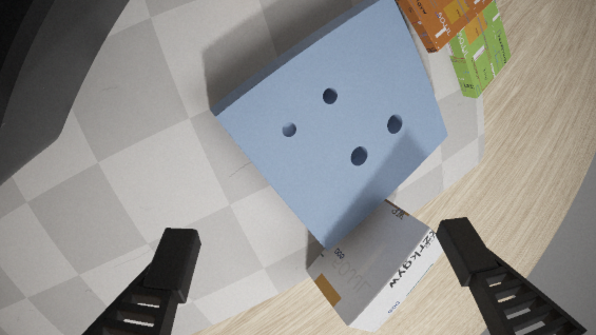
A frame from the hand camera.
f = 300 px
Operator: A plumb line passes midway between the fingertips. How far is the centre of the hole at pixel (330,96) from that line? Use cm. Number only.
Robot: 5.2
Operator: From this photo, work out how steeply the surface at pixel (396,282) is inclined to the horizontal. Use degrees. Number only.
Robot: 1
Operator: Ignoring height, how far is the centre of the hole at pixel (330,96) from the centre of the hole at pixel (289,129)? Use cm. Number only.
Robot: 2.9
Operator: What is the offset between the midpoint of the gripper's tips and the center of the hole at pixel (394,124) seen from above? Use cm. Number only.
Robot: 9.0
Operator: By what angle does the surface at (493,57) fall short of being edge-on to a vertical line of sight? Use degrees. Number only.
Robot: 90
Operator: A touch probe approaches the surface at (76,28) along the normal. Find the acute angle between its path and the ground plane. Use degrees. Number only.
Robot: 0
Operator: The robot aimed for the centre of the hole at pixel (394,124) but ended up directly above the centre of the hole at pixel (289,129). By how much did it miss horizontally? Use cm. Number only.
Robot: 7.2
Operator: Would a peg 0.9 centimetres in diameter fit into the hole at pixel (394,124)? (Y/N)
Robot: Y
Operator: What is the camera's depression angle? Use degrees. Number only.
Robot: 60
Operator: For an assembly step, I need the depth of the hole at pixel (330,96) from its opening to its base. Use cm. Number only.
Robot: 1.4
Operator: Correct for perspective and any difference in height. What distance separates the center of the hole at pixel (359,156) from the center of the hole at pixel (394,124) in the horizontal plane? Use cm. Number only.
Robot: 3.2
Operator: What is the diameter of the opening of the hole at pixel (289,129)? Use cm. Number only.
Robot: 0.8
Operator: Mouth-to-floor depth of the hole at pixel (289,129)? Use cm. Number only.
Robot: 0.4
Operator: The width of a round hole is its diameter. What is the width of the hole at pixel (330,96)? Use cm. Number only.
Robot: 0.9
